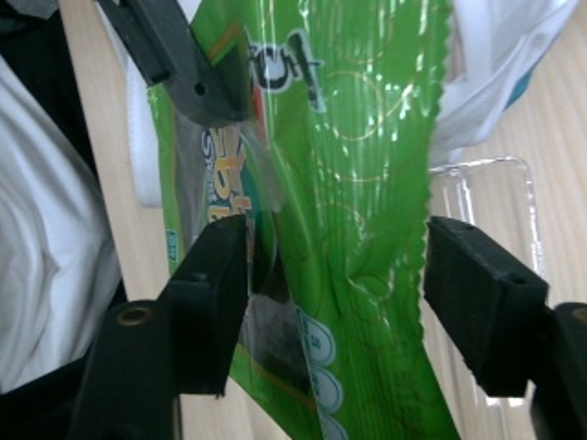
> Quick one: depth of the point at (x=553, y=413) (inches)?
Approx. 2.6 inches
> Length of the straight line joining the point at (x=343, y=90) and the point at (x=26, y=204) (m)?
Approx. 0.323 metres
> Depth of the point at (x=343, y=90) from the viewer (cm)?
Approx. 8.9 centimetres
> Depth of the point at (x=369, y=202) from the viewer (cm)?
Approx. 9.6 centimetres
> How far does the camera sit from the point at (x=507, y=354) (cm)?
Approx. 7.5 centimetres
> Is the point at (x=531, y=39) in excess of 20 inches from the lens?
No
